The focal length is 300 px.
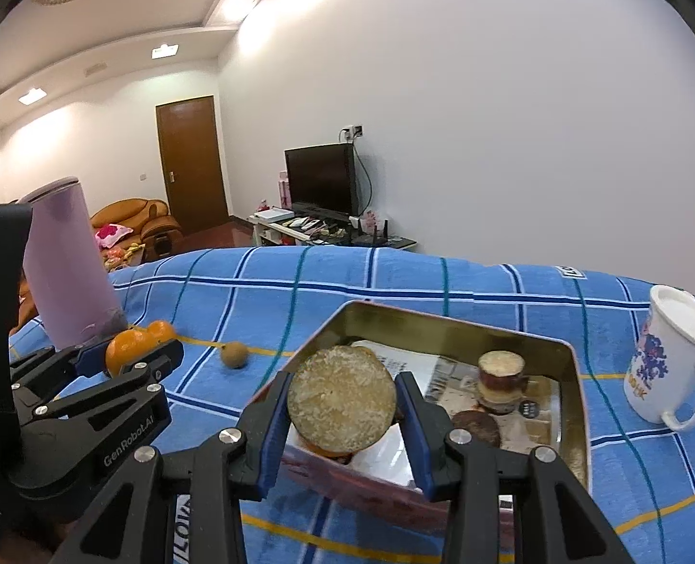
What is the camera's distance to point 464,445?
0.219ft

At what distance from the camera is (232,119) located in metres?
3.317

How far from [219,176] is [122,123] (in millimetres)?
1820

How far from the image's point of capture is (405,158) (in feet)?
4.843

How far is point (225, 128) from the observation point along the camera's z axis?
3.589m

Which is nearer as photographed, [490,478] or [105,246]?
[490,478]

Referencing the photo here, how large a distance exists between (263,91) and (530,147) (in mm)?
2579

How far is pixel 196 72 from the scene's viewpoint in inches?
125.42

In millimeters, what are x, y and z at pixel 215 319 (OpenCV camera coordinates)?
(-150, 42, 311)

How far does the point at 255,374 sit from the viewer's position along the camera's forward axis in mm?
248

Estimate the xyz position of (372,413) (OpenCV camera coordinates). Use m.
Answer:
(0.008, 0.042, 0.088)

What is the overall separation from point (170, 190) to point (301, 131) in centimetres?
264.7

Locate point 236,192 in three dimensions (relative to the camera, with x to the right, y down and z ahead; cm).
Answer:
(-154.7, -128.7, 382.6)

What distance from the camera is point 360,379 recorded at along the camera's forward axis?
9.3 centimetres

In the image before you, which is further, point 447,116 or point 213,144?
point 213,144

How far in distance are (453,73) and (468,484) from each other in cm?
150.8

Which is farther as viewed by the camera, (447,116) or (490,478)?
(447,116)

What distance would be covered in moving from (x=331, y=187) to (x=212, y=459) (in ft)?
6.142

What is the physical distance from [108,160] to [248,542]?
15.267 ft

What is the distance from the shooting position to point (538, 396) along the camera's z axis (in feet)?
0.625

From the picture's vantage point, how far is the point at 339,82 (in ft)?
5.411

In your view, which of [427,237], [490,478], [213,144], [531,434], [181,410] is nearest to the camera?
[490,478]

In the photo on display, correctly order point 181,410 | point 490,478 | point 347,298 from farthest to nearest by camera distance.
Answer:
1. point 347,298
2. point 181,410
3. point 490,478
